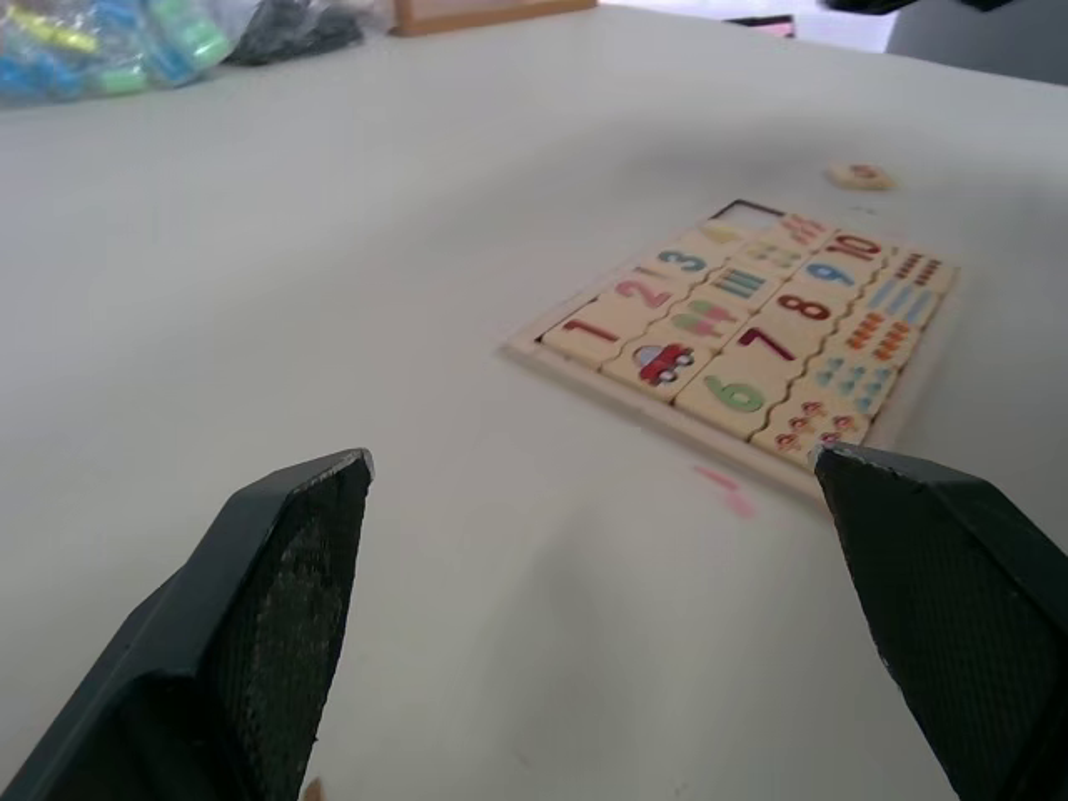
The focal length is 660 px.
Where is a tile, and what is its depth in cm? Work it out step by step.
Position in the image: (731, 396)
Opposite edges: (696, 377), (769, 411)
Apparent size = √((769 − 696)² + (411 − 377)²) = 81 px
Real size ≈ 2.6 cm
Depth = focal length × real size / apparent size = 660 × 2.6 / 81 = 21.2 cm
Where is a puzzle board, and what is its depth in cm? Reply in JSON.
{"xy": [773, 334], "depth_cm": 25.0}
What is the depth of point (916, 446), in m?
0.21
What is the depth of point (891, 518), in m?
0.08
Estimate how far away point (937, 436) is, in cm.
21.4
